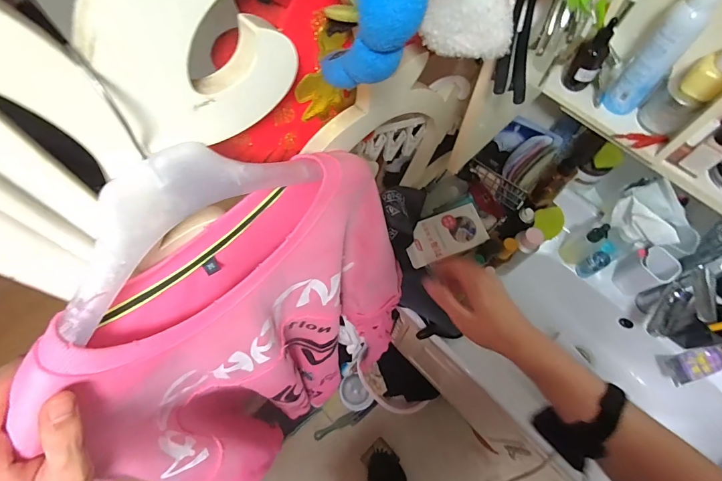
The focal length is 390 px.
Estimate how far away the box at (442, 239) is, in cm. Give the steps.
Edges: (406, 251), (482, 222)
Real size ≈ 15.8 cm
Size in pixels = √((482 − 406)² + (251 − 222)²) = 81 px
Distance = focal length × real size / size in pixels = 390 × 15.8 / 81 = 76.1 cm
